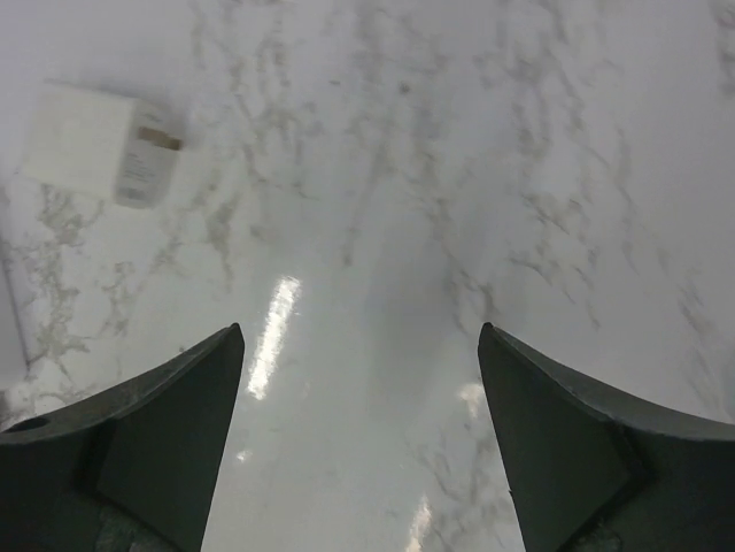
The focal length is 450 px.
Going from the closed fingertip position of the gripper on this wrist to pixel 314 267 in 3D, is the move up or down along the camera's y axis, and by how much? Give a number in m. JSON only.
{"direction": "up", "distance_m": 0.026}

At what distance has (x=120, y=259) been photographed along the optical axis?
0.833ft

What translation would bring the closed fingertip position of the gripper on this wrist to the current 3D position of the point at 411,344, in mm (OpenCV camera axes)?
(26, 14, 82)

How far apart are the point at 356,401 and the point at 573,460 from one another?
16.2 cm

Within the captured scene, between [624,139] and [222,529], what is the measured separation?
0.960ft

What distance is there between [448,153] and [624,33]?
0.10 meters

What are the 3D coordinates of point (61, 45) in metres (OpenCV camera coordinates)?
(-0.177, -0.134, 0.258)

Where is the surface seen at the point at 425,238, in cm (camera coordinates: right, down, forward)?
(3.1, -2.0, 23.0)

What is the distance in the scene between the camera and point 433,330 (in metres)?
0.23

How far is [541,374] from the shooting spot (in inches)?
3.94

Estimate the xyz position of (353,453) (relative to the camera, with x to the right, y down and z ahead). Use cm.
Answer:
(-0.7, 9.3, 23.6)

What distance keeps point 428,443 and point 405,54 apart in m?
0.20

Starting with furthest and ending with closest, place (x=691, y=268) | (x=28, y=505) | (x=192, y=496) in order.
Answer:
(x=691, y=268)
(x=192, y=496)
(x=28, y=505)

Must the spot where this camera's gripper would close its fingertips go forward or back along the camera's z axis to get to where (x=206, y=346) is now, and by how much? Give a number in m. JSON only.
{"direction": "back", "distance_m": 0.023}

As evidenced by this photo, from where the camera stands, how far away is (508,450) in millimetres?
121

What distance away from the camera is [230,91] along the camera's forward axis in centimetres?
24.4

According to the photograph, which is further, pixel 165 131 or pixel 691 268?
pixel 165 131

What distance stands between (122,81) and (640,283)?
297mm

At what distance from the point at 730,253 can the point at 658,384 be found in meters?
0.07

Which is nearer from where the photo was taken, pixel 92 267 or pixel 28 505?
pixel 28 505

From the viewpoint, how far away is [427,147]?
0.753 ft

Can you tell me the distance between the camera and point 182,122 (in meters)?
0.25

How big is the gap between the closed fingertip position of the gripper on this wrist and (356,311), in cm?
8.6

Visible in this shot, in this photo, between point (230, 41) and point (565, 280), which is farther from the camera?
point (230, 41)

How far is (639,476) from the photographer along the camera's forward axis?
0.06m

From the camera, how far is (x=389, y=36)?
23.1 centimetres

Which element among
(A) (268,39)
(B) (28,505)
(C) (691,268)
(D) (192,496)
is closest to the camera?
(B) (28,505)
